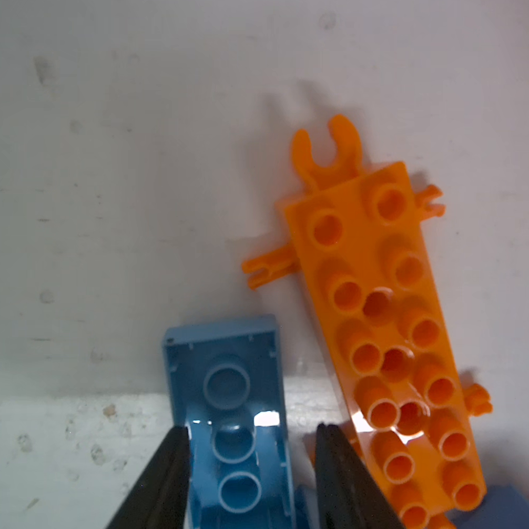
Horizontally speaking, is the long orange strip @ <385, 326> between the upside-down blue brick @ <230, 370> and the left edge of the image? No
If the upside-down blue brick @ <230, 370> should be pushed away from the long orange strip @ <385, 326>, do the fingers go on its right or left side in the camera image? Right
